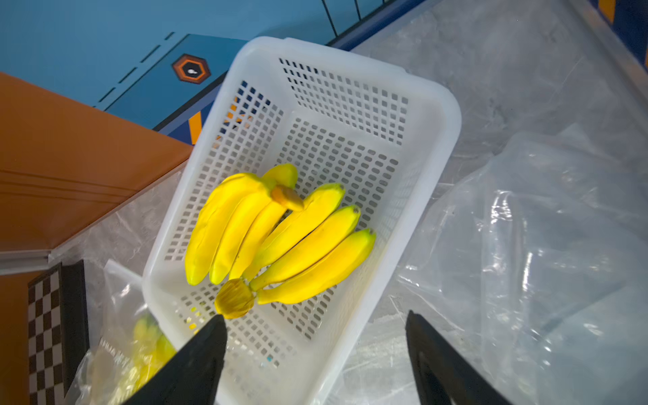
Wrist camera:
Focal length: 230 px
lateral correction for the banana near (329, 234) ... right: 1.2 centimeters
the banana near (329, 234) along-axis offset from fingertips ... 14.6 centimeters
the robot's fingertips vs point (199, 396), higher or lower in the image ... higher
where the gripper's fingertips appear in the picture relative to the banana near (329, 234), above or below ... below
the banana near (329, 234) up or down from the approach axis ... down
